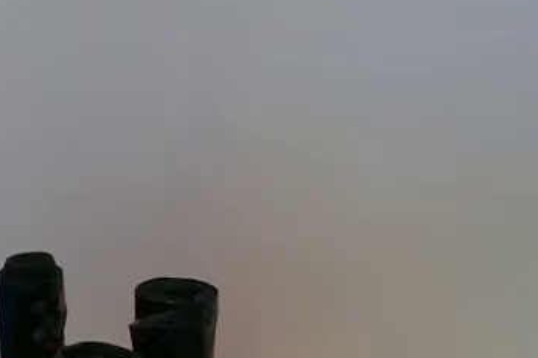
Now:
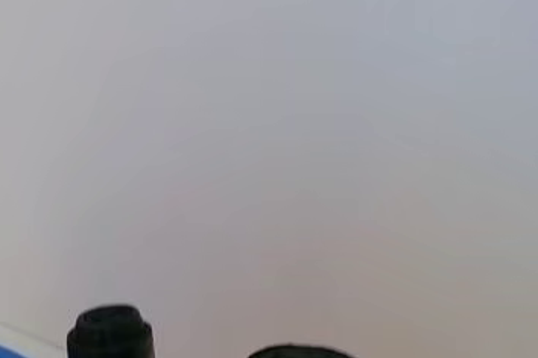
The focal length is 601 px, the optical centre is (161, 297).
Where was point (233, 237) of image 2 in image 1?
[119, 209]
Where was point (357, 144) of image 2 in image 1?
[215, 139]
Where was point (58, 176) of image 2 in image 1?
out of view
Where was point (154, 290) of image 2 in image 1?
hidden
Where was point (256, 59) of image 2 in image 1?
[139, 68]
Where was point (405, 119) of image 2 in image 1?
[249, 121]
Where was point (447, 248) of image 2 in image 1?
[278, 218]
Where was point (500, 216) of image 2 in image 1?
[313, 195]
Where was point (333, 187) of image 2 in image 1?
[198, 170]
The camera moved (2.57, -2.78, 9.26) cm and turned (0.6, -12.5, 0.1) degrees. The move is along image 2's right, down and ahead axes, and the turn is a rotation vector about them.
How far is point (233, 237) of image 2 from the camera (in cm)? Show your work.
In image 1: (119, 209)
Lens distortion: small
Corrected for the turn = (119, 209) rotated by (-0.6, 12.5, -0.1) degrees = (251, 215)
Disparity in y = 215 − 237 = -22 px
Pixels from centre = 215 − 297 = -82 px
Depth = (focal length × move down − pixels from centre × move ahead) / disparity = (601 × (-2.78) − (-82) × 9.26) / (-22) = (-1670.78 − (-759.32)) / (-22) = -911.46 / (-22) = 41.4 cm
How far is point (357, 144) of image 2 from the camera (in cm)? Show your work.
In image 1: (215, 139)
Lens distortion: small
Corrected for the turn = (215, 139) rotated by (-0.6, 12.5, -0.1) degrees = (351, 139)
Disparity in x = 351 − 357 = -6 px, too small to triangulate
Estimated depth ≈ 33.8 cm
